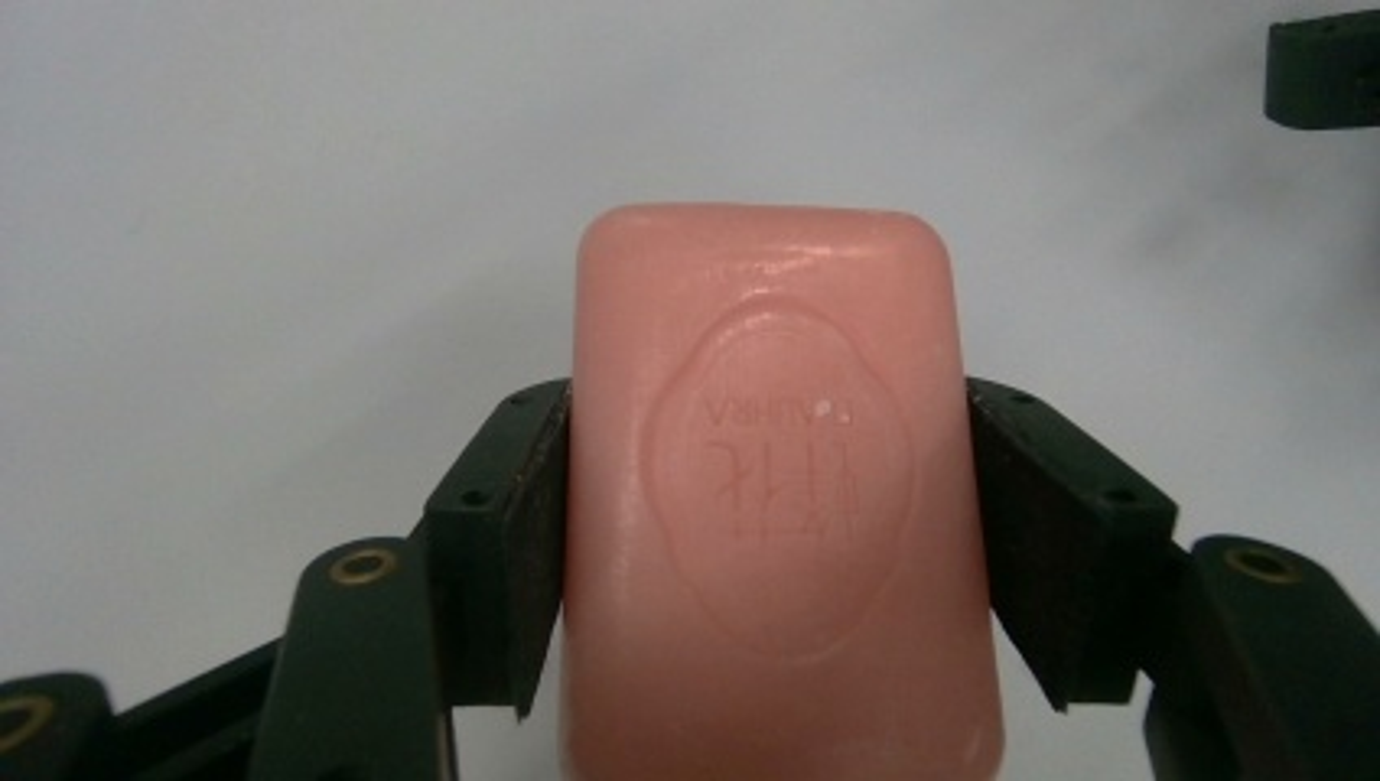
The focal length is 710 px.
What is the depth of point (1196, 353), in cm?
18.0
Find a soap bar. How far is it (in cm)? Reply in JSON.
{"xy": [779, 626], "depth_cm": 7.7}
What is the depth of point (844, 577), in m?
0.079
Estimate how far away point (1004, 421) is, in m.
0.085
